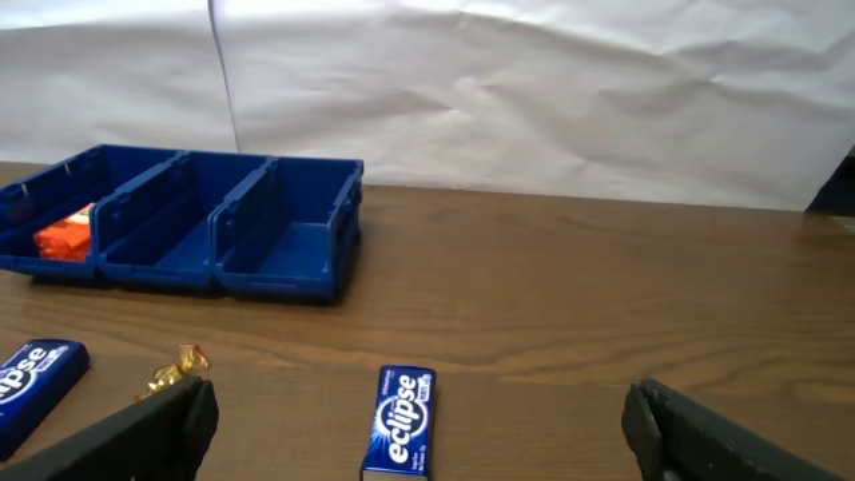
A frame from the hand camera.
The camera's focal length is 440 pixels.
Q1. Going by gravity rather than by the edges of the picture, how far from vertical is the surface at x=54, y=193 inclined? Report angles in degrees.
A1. 2

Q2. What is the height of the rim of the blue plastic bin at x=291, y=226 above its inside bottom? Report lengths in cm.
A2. 8.0

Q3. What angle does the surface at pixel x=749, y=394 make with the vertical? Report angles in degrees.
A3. 90

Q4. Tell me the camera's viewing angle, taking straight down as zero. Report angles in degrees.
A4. 60

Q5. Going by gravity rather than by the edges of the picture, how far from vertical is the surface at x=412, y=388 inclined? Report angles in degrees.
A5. 85

